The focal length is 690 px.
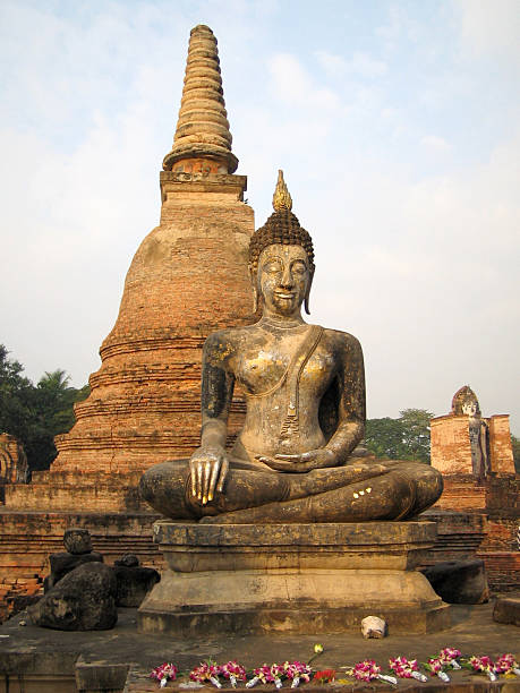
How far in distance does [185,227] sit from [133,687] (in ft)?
41.8

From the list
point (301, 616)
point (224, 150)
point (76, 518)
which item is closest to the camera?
point (301, 616)

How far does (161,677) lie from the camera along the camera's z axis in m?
3.34

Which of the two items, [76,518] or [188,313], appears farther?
[188,313]

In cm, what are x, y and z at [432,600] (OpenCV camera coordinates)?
(121, 179, 486)

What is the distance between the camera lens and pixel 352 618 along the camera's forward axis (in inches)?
180

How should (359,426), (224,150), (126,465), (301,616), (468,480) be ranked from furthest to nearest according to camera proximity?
(468,480), (224,150), (126,465), (359,426), (301,616)

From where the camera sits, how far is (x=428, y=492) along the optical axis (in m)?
5.21

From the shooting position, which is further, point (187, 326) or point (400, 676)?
point (187, 326)

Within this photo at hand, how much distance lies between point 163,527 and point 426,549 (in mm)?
1932

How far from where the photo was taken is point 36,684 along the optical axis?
3992 millimetres

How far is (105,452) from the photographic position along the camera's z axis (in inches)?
505

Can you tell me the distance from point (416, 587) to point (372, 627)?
2.03 feet

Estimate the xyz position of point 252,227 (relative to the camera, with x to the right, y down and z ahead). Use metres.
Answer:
(-0.18, -2.69, 15.57)

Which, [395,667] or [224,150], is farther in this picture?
[224,150]

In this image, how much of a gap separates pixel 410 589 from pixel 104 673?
2.20 metres

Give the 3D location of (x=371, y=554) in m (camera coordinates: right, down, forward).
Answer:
(0.77, 1.45, 4.82)

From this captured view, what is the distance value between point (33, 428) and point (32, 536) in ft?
86.4

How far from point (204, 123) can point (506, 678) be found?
1563cm

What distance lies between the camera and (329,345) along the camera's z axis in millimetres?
5957

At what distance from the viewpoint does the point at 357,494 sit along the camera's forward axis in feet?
16.4

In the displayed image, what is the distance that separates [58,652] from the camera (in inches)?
158

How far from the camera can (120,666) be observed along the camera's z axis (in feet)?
12.0
